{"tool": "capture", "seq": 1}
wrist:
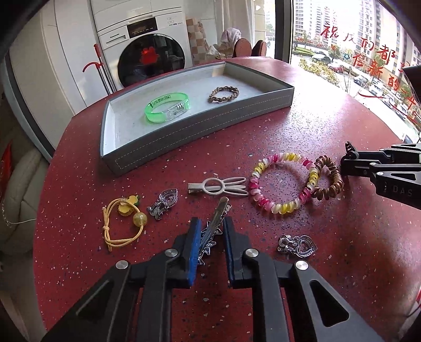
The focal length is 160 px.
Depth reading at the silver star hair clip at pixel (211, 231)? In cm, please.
Measured from the camera, the silver star hair clip at pixel (211, 231) is 12.1 cm away.
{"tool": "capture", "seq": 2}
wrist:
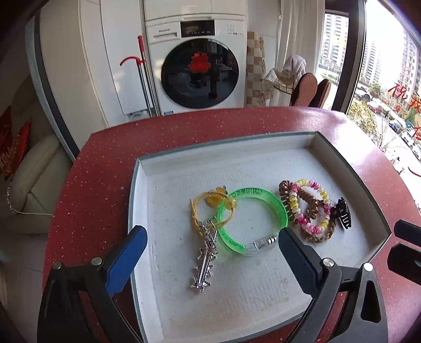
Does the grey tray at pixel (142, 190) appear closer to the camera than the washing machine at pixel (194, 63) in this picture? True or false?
true
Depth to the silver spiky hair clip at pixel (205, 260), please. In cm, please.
The camera depth at the silver spiky hair clip at pixel (205, 260) is 13.7 cm.
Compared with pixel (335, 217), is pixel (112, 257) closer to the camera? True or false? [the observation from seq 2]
true
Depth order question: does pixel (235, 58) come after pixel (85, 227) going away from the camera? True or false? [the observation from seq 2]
true
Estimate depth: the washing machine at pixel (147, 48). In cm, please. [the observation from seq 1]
The distance from the camera to the washing machine at pixel (147, 48) is 74.8 cm.
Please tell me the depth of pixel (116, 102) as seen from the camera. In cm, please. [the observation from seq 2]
As far as I can tell, pixel (116, 102) is 81.7 cm from the camera.
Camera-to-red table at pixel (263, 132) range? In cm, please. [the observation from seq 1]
The distance between the camera and the red table at pixel (263, 132) comes out to 19.6 cm.
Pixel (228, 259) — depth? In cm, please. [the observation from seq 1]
Pixel (228, 259) lies at roughly 7.8 cm from the camera.
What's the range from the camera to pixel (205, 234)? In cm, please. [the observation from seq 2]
The distance from the camera to pixel (205, 234) is 15.2 cm.
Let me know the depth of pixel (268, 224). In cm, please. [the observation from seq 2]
Relative to the camera, pixel (268, 224) sits at a depth of 16.3 cm.
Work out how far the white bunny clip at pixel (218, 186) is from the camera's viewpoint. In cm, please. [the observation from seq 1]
The photo places the white bunny clip at pixel (218, 186) at a depth of 14.8 cm.
